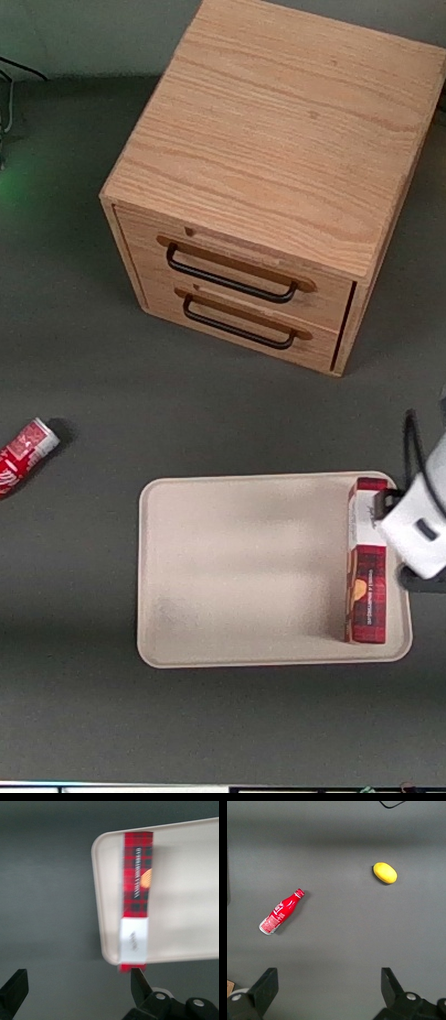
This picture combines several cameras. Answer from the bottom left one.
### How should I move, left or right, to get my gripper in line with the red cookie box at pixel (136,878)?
The answer is right.

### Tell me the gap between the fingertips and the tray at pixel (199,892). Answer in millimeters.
Close to 302 mm.

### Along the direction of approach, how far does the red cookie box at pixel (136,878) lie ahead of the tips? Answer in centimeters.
Still 9.6 cm.

